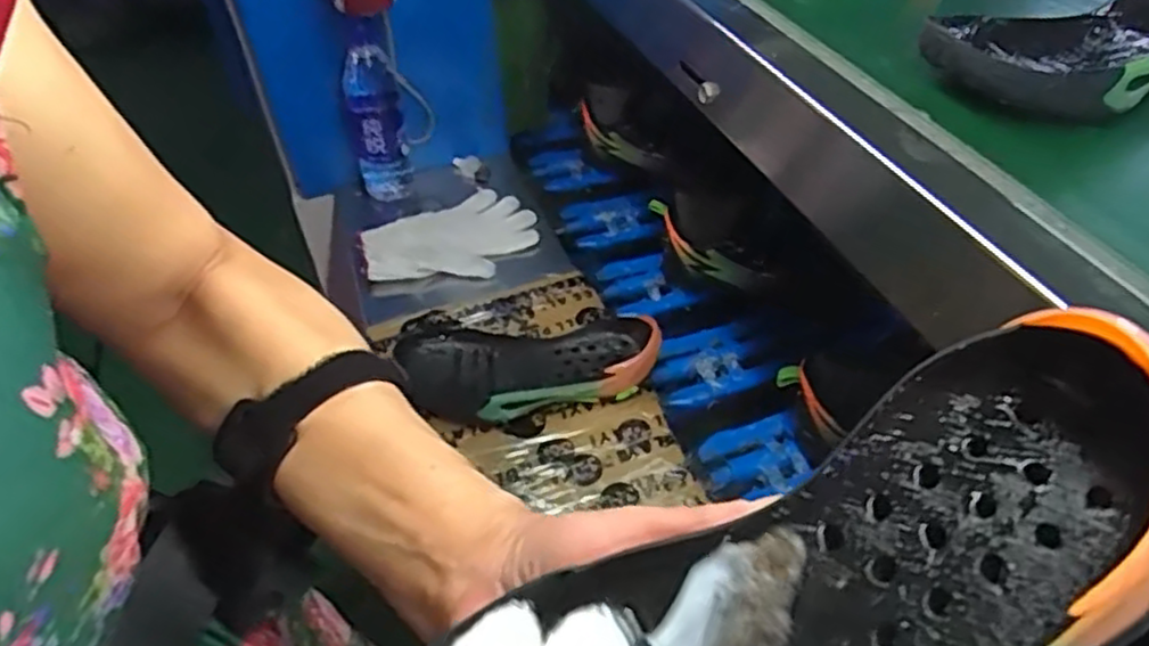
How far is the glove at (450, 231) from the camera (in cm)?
91.8
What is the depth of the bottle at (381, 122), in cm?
95.9
